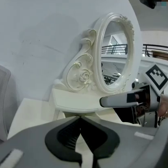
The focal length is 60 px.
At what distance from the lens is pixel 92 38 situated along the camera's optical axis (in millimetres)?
255

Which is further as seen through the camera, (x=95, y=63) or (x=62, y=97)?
(x=95, y=63)

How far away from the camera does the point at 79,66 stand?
0.889 feet

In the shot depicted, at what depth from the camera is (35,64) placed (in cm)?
21.1

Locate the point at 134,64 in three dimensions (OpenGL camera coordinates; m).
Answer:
(0.666, 0.257, -0.672)

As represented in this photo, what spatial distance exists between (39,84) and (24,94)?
9.3cm

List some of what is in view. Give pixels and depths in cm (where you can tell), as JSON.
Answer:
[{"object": "mirror", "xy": [114, 52]}, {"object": "vanity shelf", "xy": [73, 101], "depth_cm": 20.9}]

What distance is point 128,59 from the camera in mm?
563

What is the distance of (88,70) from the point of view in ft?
1.014

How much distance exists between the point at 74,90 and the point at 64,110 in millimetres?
149

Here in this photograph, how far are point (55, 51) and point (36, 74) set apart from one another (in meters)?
0.136

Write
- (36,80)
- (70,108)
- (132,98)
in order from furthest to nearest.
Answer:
(36,80)
(70,108)
(132,98)

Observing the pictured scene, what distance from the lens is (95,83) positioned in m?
0.362

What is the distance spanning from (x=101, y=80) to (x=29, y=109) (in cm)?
38.8

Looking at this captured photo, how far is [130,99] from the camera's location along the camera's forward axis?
109 millimetres

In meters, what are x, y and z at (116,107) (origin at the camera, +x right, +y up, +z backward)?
(0.070, -0.049, -0.118)

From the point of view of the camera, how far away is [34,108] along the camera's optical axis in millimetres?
197

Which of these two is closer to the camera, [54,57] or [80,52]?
[54,57]
